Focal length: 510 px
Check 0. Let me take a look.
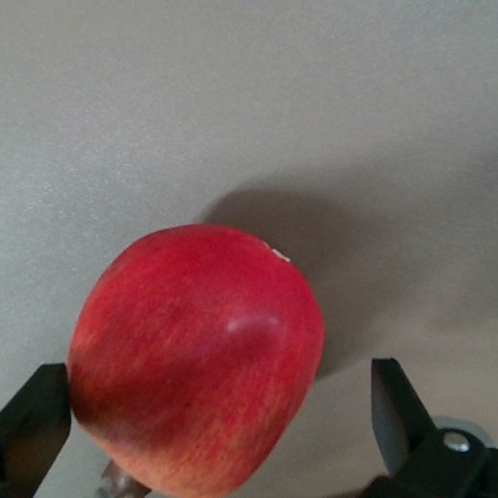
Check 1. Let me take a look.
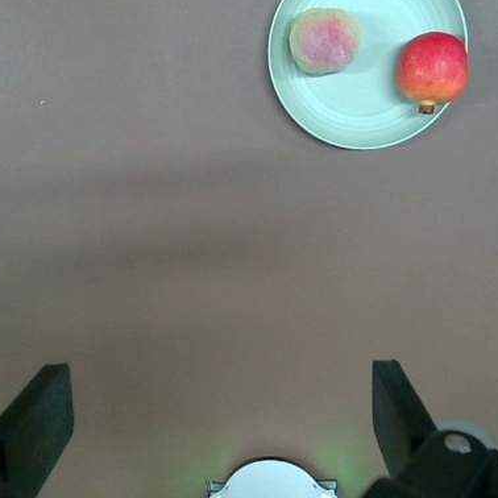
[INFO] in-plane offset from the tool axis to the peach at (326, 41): Right 9 cm, up 17 cm
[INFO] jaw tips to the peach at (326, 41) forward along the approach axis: 39 cm
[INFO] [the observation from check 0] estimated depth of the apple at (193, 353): 13 cm
